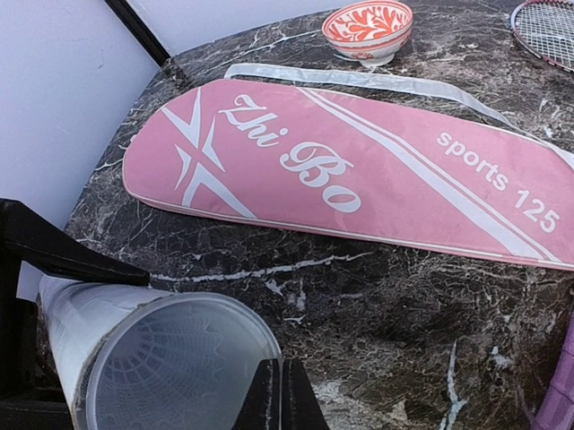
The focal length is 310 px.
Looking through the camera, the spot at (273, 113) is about 36.0 centimeters away.
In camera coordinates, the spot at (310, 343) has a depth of 22.2 centimeters.
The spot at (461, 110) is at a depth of 26.3 centimeters.
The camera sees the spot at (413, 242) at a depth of 21.9 centimeters.
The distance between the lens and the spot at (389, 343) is 19.8 centimeters.
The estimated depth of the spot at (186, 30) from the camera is 62.2 centimeters.
